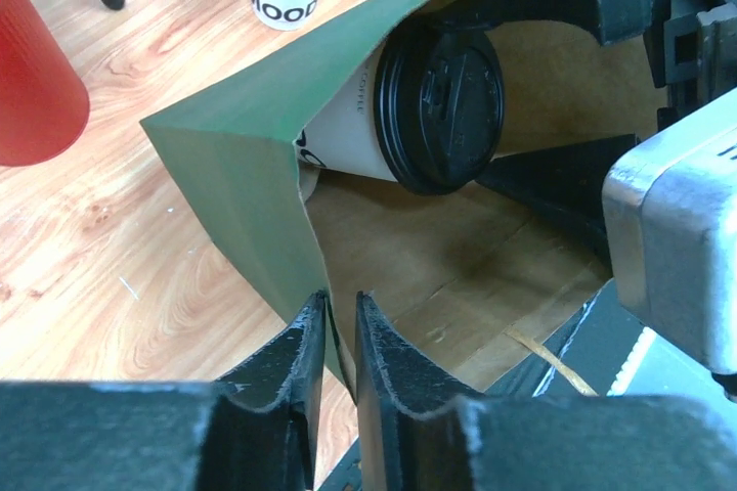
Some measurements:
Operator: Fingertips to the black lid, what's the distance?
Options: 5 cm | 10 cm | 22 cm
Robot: 10 cm
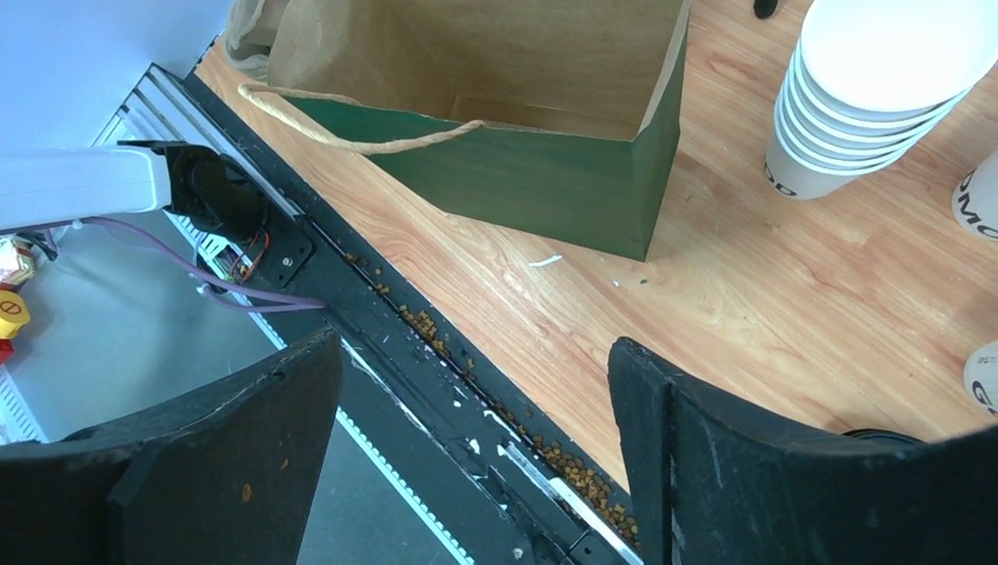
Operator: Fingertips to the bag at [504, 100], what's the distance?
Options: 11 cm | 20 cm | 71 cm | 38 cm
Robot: 38 cm
